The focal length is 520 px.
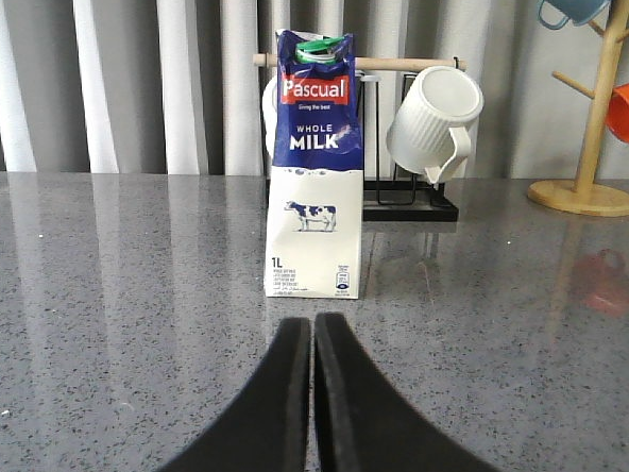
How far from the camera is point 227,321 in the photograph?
1.266 ft

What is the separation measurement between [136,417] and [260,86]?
54.2 centimetres

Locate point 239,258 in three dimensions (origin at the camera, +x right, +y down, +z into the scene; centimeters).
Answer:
(-7.0, 2.1, 49.0)

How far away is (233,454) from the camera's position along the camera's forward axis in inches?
2.65

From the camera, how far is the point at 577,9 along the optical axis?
1.955 feet

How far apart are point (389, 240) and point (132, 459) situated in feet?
1.124

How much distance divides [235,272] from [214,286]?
29mm

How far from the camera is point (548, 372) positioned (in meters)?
0.341

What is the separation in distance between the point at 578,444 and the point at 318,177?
22.5cm

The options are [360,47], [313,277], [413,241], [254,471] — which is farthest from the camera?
[360,47]

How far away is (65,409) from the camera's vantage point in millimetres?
298

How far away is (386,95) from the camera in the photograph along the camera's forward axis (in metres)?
0.748

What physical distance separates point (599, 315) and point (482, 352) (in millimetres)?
122

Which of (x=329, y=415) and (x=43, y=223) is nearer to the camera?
(x=329, y=415)

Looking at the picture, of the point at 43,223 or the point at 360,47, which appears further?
the point at 360,47

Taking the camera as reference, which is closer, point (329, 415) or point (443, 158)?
point (329, 415)

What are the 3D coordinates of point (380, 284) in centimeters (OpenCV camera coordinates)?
(5.7, 4.1, 44.7)

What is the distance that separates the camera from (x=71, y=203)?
0.624 metres

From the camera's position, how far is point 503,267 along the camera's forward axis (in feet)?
1.615

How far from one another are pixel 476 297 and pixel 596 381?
0.383 ft

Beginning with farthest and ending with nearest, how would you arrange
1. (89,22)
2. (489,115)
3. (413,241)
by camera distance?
1. (489,115)
2. (89,22)
3. (413,241)

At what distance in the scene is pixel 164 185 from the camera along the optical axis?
70.6 cm

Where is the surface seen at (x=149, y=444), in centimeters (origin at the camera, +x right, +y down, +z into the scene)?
(-8.5, 10.7, 27.5)
